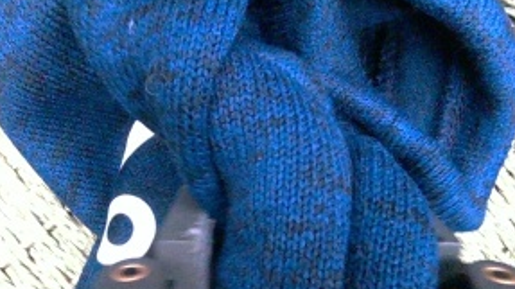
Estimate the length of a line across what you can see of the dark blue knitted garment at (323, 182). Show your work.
Physical span ≈ 11.1 cm
Endpoints: (47, 182), (492, 182)
Apparent span = 492 - 47 = 445 px
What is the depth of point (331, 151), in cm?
7.2
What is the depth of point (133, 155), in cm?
9.8
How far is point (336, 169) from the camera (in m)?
0.07
